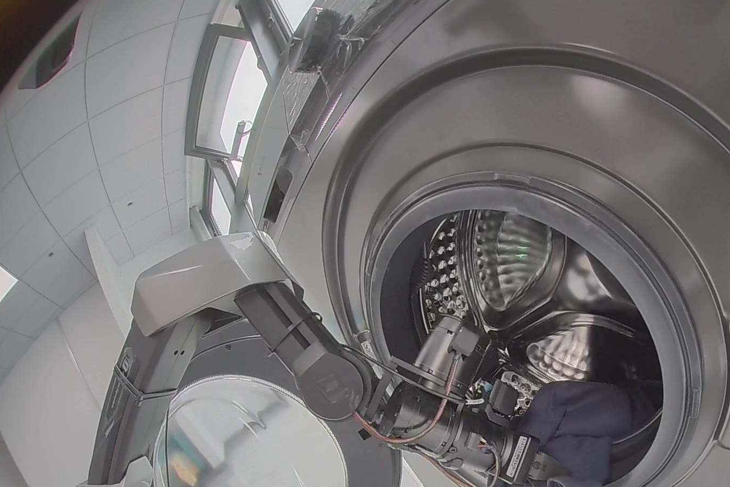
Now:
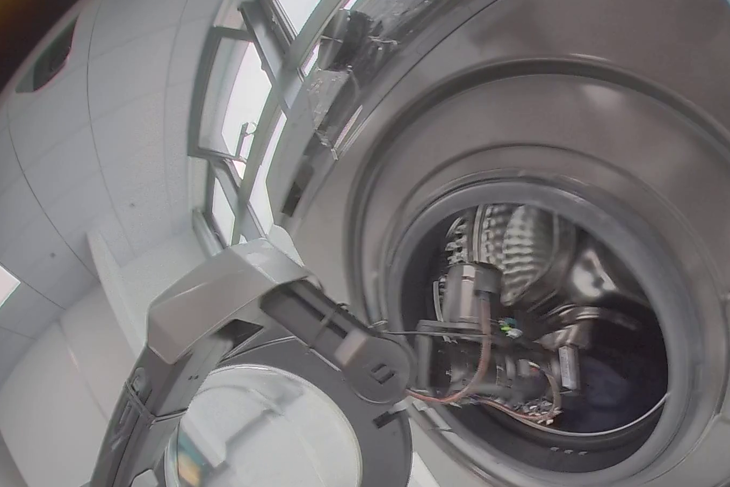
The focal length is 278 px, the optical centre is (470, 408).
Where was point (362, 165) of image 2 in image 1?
[338, 170]
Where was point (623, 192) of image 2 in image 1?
[613, 196]
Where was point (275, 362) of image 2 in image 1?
[259, 374]
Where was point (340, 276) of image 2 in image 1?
[321, 279]
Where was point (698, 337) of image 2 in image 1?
[696, 359]
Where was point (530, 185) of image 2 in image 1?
[509, 190]
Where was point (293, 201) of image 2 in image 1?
[275, 205]
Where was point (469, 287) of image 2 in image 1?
moved
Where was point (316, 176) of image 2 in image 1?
[294, 179]
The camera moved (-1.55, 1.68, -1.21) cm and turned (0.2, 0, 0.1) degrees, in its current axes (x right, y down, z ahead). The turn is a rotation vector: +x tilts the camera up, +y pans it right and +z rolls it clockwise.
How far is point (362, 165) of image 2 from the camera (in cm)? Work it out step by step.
In image 1: (338, 170)
Lens distortion: too large to triangulate
Depth by eye: about 18.9 cm
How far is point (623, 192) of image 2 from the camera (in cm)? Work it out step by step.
In image 1: (613, 196)
Lens distortion: too large to triangulate
Depth by eye: about 12.0 cm
